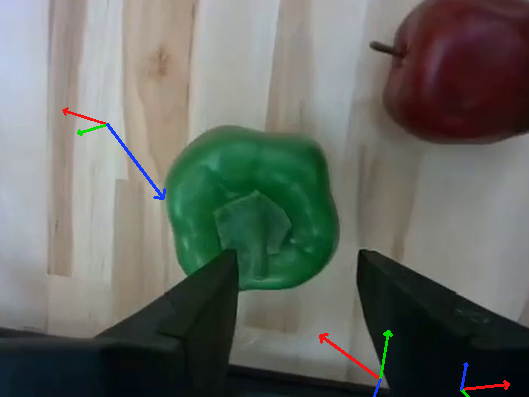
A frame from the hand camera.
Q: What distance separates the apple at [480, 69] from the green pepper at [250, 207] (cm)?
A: distance from the apple at [480, 69] to the green pepper at [250, 207] is roughly 10.2 centimeters
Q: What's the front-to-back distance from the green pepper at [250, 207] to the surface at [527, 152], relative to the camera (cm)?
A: Seen from the camera, the surface at [527, 152] lies further off than the green pepper at [250, 207] by about 5.9 centimeters.
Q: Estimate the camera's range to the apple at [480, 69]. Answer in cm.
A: The distance between the lens and the apple at [480, 69] is 13.4 centimeters.
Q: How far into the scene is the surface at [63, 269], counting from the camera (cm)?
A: Along the camera's viewing axis, the surface at [63, 269] is 23.2 centimeters out.
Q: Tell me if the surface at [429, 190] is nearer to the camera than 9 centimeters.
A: no
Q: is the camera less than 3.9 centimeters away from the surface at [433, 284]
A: no
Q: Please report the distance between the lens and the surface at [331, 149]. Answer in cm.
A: Looking through the camera, the surface at [331, 149] is about 20.3 centimeters away.
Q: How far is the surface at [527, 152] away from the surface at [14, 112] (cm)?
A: The direct distance between the surface at [527, 152] and the surface at [14, 112] works out to 29.8 centimeters.
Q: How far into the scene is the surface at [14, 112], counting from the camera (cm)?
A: From where the picture was taken, the surface at [14, 112] is about 21.5 centimeters away.
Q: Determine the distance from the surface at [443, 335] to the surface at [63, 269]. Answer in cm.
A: The distance of the surface at [443, 335] from the surface at [63, 269] is about 23.6 centimeters.
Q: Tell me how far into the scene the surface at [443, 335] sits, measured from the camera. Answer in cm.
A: The camera is separated from the surface at [443, 335] by 6.2 centimeters.
